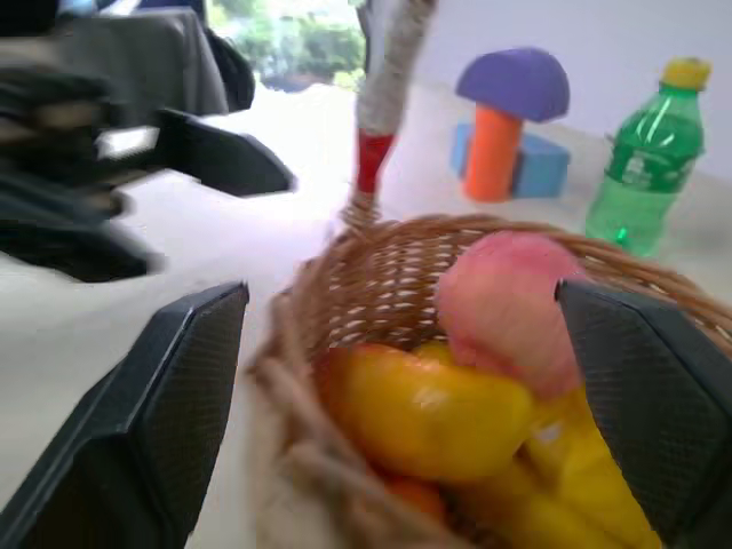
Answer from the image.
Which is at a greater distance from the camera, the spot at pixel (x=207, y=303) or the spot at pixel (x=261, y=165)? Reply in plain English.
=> Looks like the spot at pixel (x=261, y=165).
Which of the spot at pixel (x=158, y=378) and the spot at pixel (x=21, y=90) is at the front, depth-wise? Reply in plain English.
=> Pretty sure it's the spot at pixel (x=158, y=378).
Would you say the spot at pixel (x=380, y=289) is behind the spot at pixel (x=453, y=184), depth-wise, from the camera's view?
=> No.
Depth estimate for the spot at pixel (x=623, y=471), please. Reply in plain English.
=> I'd say 3.0 inches.
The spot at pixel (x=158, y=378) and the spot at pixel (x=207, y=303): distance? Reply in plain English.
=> Somewhere around 0.9 inches.
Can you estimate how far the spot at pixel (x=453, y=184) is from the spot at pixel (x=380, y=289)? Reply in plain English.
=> Roughly 12.1 inches in a straight line.
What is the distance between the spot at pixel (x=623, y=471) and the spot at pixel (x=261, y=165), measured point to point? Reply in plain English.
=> About 6.5 inches, straight-line.
